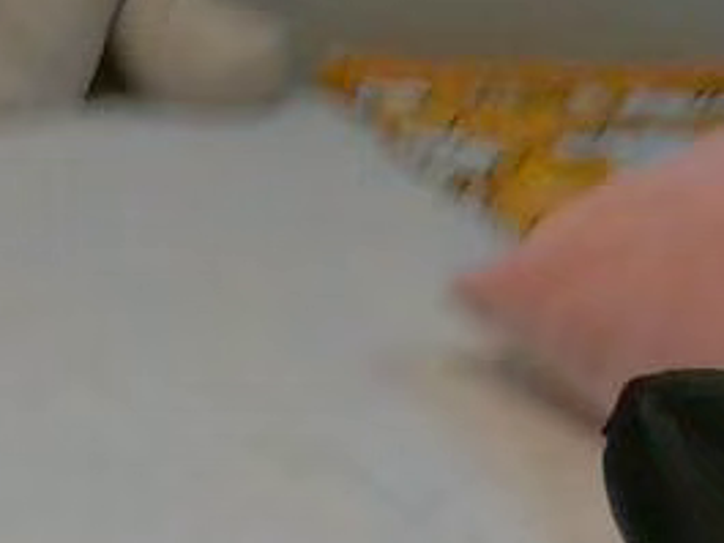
What is the distance between the spot at pixel (159, 429) and the spot at pixel (637, 416), measured point to point? (in centimeters)
about 46.5 cm
Is it the spot at pixel (419, 347) or the spot at pixel (405, 113) that's closer to the camera?
the spot at pixel (419, 347)
Could you figure out which of the spot at pixel (504, 467) and the spot at pixel (321, 369) is farther away?
the spot at pixel (321, 369)
Which is closer to where the photo was taken from, the spot at pixel (159, 429) or the spot at pixel (637, 416)?
the spot at pixel (637, 416)
please estimate depth for the spot at pixel (222, 421)
(in centimeters)
about 56.4 cm
